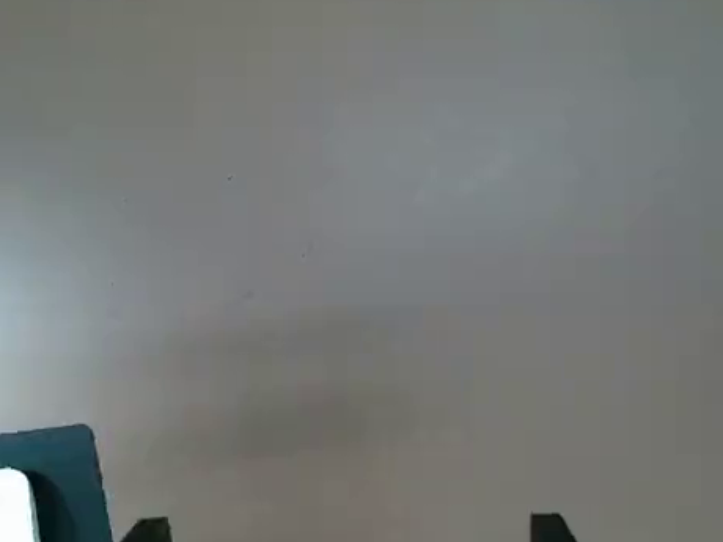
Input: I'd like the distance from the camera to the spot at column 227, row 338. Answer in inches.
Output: 23.7 inches
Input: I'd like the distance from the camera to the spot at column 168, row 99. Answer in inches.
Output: 23.1 inches
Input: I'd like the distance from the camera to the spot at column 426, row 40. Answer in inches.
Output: 22.9 inches
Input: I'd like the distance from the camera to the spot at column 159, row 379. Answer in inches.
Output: 23.9 inches
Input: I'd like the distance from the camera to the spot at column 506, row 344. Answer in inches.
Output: 23.6 inches
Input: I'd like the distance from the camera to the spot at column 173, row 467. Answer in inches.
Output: 24.1 inches
